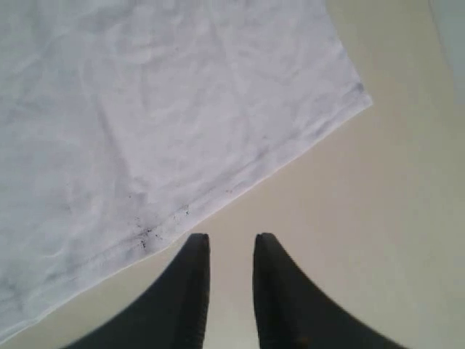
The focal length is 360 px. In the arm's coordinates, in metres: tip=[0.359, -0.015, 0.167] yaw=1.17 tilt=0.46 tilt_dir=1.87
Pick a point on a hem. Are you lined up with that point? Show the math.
Hem: at (240, 182)
Where the gripper would land: (147, 184)
Offset right in the image ≈ 0.082 m
Offset up in the image ≈ -0.002 m
Image right, in the arm's axes = (cos(yaw), sin(yaw)) = (cos(1.17), sin(1.17)) = (0.390, 0.921)
Image up, in the arm's axes = (-sin(yaw), cos(yaw)) = (-0.921, 0.390)
Move = offset right × image right + offset up × image up = 0.082 × (0.390, 0.921) + (-0.002) × (-0.921, 0.390) = (0.034, 0.075) m
Target = tip + move = (0.359, -0.015) + (0.034, 0.075) = (0.393, 0.060) m
Length of the move = √(0.034² + 0.075²) = 0.082 m
Lined up (within 0.02 m)? 0.082 ≥ 0.02, so no
